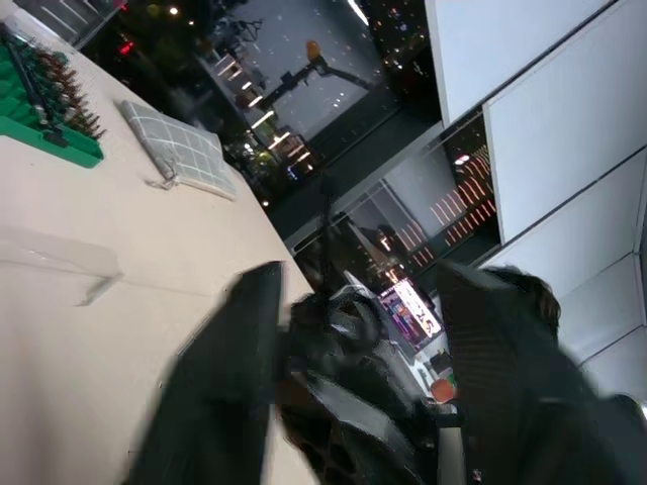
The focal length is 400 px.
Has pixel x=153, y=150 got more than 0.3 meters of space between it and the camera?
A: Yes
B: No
A
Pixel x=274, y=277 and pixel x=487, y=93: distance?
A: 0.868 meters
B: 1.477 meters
B
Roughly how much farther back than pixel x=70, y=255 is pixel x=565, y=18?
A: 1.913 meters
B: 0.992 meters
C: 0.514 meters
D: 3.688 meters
B
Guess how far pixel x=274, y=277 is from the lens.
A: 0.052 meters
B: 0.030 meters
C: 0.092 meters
C
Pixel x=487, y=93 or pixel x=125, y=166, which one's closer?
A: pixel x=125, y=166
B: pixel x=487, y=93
A
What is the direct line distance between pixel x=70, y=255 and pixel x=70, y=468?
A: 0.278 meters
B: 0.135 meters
B
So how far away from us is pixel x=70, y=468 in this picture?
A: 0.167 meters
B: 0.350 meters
A
